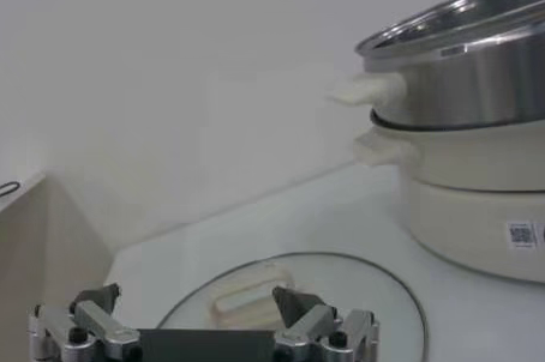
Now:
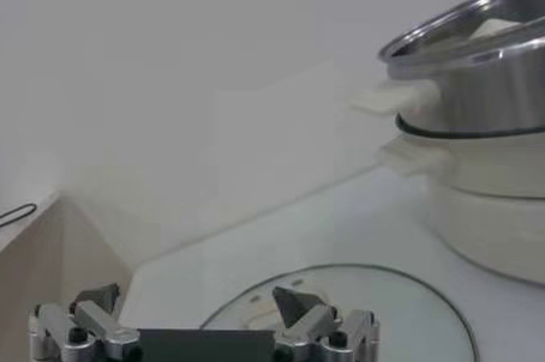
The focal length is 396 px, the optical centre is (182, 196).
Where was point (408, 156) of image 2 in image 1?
[378, 147]
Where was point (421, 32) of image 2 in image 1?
[399, 30]
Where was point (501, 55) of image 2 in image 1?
[466, 50]
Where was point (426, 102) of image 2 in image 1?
[394, 94]
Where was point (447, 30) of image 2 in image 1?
[423, 29]
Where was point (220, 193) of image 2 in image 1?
[203, 180]
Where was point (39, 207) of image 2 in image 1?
[22, 186]
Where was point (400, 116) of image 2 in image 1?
[374, 110]
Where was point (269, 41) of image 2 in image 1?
[257, 31]
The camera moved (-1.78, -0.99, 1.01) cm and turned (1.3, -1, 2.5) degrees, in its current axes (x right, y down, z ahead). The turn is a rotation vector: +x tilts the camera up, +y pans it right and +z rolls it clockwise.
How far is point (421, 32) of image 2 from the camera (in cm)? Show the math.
Same point in image 1: (399, 30)
Lens distortion: small
Without the rotation = (399, 30) rotated by (-1.3, 1, -2.5) degrees = (399, 30)
Disparity in x = 399 - 421 = -22 px
Pixels from centre = 399 - 182 = 217 px
Depth = (focal length * move right - pixels from centre * move ahead) / disparity = (396 * (-1.78) - 217 * 1.01) / (-22) = (-704.88 - 219.17) / (-22) = -924.05 / (-22) = 42.0 cm
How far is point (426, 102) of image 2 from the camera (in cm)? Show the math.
Same point in image 1: (394, 94)
Lens distortion: small
Without the rotation = (394, 94) rotated by (-1.3, 1, -2.5) degrees = (397, 93)
Disparity in x = 397 - 426 = -29 px
Pixels from centre = 397 - 182 = 215 px
Depth = (focal length * move right - pixels from centre * move ahead) / disparity = (396 * (-1.78) - 215 * 1.01) / (-29) = (-704.88 - 217.15) / (-29) = -922.03 / (-29) = 31.8 cm
